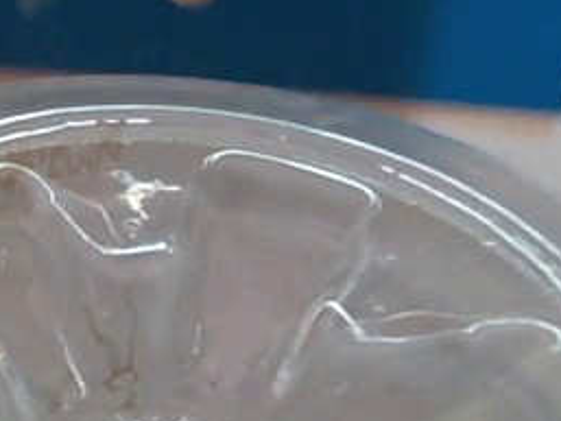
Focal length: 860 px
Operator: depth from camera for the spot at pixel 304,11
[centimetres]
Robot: 54.4 cm
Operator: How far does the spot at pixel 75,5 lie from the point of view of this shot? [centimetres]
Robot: 58.0 cm
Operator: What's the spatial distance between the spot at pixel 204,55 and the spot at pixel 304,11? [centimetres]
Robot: 7.9 cm
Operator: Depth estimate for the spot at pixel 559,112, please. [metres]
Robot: 0.555 m
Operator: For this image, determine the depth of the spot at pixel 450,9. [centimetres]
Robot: 51.9 cm
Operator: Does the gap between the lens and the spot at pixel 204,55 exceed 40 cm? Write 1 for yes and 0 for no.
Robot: 1
